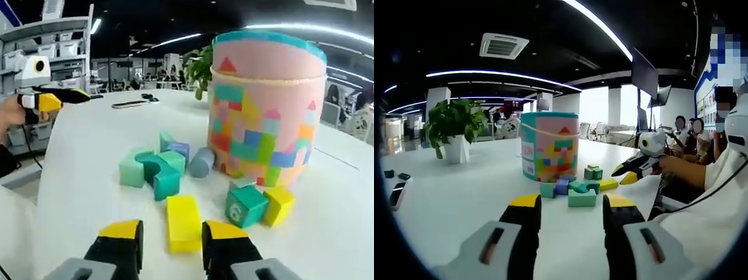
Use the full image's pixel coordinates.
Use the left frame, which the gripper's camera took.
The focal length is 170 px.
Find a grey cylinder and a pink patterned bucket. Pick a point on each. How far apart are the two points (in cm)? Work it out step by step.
Grey cylinder: at (201, 163), depth ~ 22.1 cm
Pink patterned bucket: at (266, 110), depth ~ 17.0 cm
Difference across the image ~ 9.5 cm
Depth difference = 22.1 - 17.0 = 5.1 cm
Distance = sqrt(difference across the image**2 + depth difference**2) = sqrt(9.5**2 + 5.1**2) = 10.8 cm
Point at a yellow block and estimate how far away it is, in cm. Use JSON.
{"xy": [182, 222], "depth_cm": 13.4}
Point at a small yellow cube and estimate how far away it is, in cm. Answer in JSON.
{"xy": [279, 205], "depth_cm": 12.8}
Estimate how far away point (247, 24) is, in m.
3.058
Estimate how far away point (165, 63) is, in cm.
558.4
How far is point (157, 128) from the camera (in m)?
0.434
